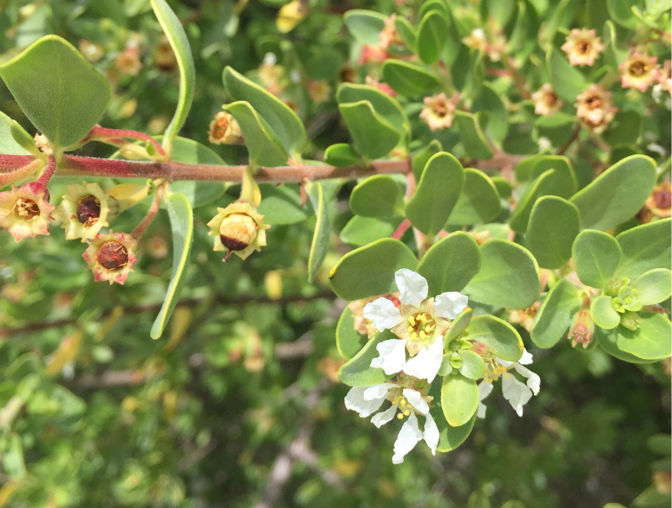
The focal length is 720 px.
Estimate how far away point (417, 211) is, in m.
0.110
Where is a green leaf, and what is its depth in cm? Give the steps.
Location: (179, 256)
Edges: (159, 336), (183, 196)
Size in the image = √((183 - 159)² + (336 - 196)²) = 142 px
Real size ≈ 2.0 cm
Depth = focal length · real size / size in the image = 720 · 2.0 / 142 = 10.1 cm
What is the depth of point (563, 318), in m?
0.105
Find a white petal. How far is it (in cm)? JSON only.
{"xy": [406, 439], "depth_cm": 10.2}
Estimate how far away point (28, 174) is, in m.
0.096
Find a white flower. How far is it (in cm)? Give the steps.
Location: (414, 326)
Edges: (403, 370), (423, 278)
Size in the image = √((423 - 403)² + (370 - 278)²) = 94 px
Real size ≈ 1.3 cm
Depth = focal length · real size / size in the image = 720 · 1.3 / 94 = 10.0 cm
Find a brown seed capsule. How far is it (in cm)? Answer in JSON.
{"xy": [237, 231], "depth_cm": 10.3}
